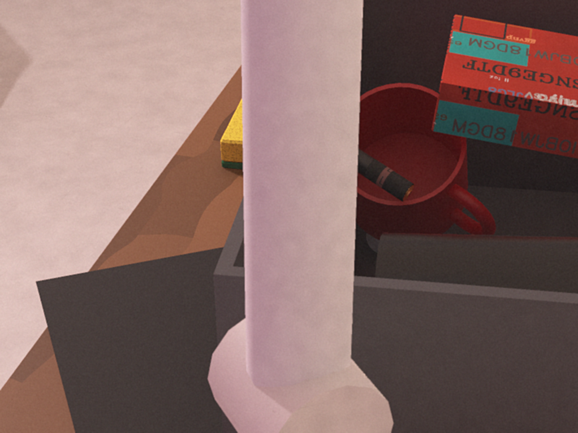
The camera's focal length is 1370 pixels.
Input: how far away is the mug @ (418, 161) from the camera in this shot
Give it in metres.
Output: 1.021
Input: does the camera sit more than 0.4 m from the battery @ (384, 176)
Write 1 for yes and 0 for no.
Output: 1
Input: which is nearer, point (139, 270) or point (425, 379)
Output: point (425, 379)
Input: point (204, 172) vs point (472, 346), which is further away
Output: point (204, 172)
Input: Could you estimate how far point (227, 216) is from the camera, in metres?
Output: 1.086
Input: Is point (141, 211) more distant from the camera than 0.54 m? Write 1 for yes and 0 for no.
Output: 1
